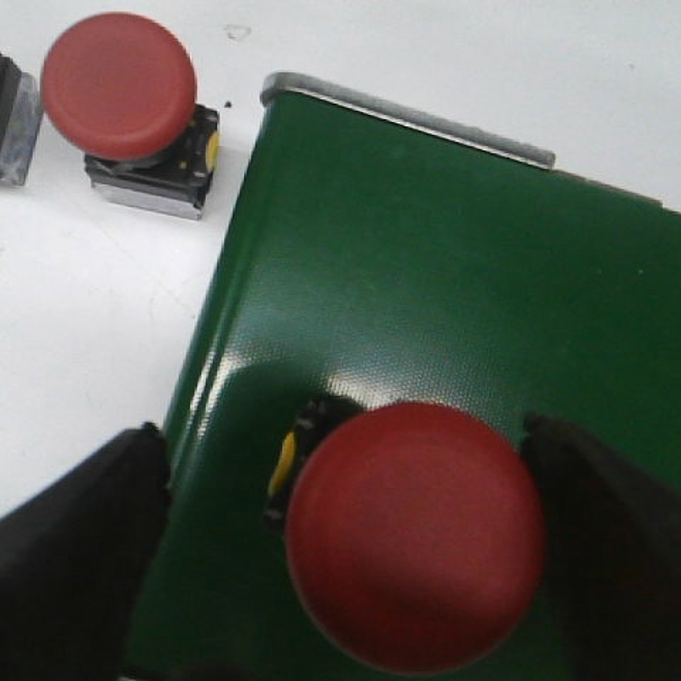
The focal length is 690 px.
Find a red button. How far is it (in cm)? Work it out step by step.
Pixel: (414, 518)
Opposite edges: (287, 538), (542, 538)
Size in pixels = 542 - 287 = 255 px
Physical size ≈ 3.7 cm
Depth = focal length × physical size / size in pixels = 690 × 3.7 / 255 = 10.0 cm
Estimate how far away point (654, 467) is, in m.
0.182
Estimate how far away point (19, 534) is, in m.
0.081
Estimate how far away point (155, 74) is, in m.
0.177
